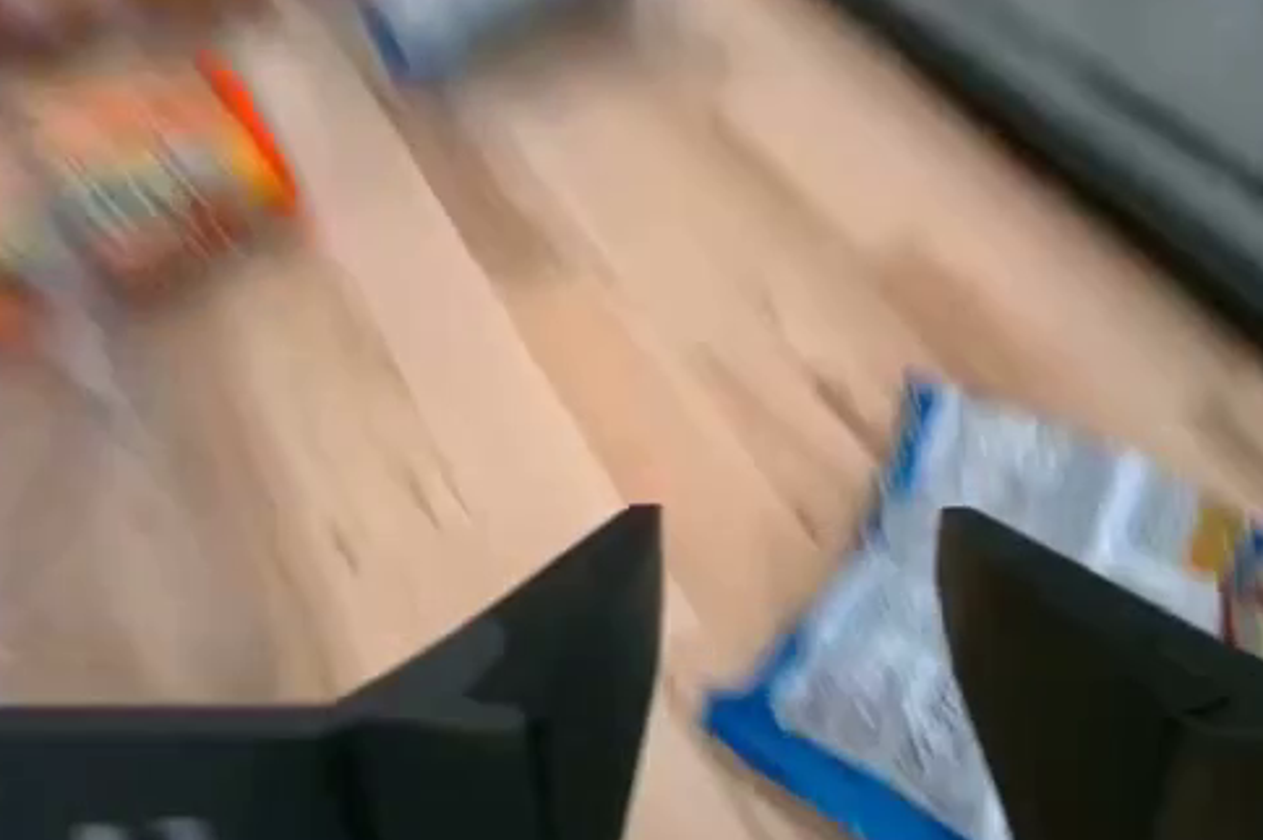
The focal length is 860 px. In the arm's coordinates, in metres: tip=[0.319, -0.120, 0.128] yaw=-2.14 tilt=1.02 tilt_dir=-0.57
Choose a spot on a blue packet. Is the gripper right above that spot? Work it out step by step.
Blue packet: pixel (885, 669)
Going straight down, the gripper lands at: (759, 797)
Gap right in the image ≈ 0.028 m
Gap up in the image ≈ 0.020 m
Image right, in the arm's axes = (cos(yaw), sin(yaw)) = (cos(-2.14), sin(-2.14)) = (-0.539, -0.842)
Image up, in the arm's axes = (-sin(yaw), cos(yaw)) = (0.842, -0.539)
Move = gap right * image right + gap up * image up = 0.028 * (-0.539, -0.842) + 0.020 * (0.842, -0.539) = (0.002, -0.034) m
Target = tip + move = (0.319, -0.120) + (0.002, -0.034) = (0.321, -0.154) m
Distance to move = sqrt(0.002^2 + (-0.034)^2) = 0.034 m
Lined up (within 0.02 m)? 0.034 >= 0.02, so no
